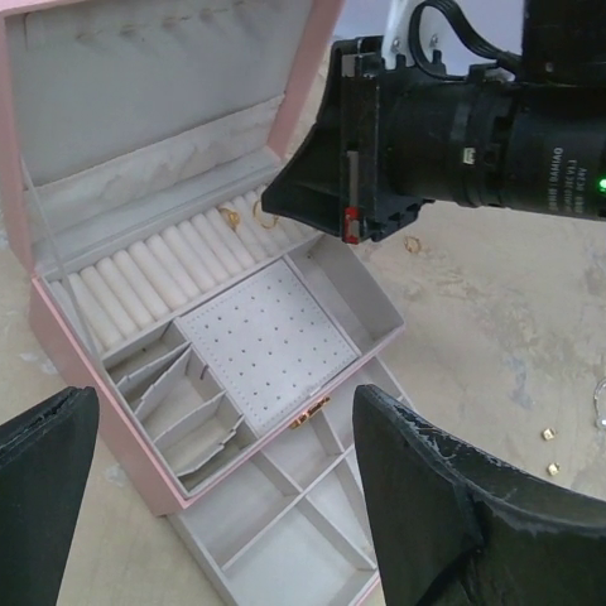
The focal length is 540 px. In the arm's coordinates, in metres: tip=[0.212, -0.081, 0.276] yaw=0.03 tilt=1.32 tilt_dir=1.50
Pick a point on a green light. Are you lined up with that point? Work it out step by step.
Green light: pixel (605, 184)
Spot straight below the gripper: (97, 507)
Offset right in the image ≈ 0.142 m
Offset up in the image ≈ 0.092 m
Image right, in the arm's axes = (cos(yaw), sin(yaw)) = (cos(0.03), sin(0.03)) = (1.000, 0.030)
Image up, in the arm's axes = (-sin(yaw), cos(yaw)) = (-0.030, 1.000)
Move = offset right * image right + offset up * image up = 0.142 * (1.000, 0.030) + 0.092 * (-0.030, 1.000) = (0.139, 0.096) m
New position = tip + move = (0.212, -0.081) + (0.139, 0.096) = (0.351, 0.015) m
Length of the move = sqrt(0.139^2 + 0.096^2) = 0.169 m
Lined up (within 0.02 m)? 0.169 >= 0.02, so no
